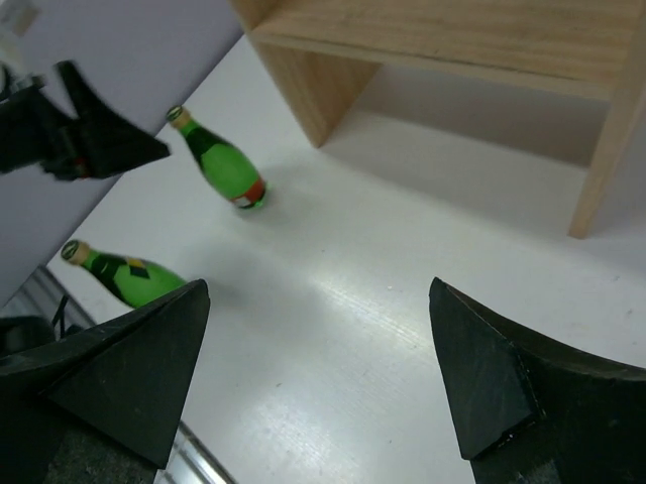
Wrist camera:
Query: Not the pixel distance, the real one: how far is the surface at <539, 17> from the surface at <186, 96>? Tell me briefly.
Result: Roughly 0.730 m.
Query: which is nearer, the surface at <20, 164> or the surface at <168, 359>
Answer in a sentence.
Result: The nearer one is the surface at <168, 359>.
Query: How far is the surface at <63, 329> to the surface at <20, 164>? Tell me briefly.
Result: Estimated: 0.389 m.
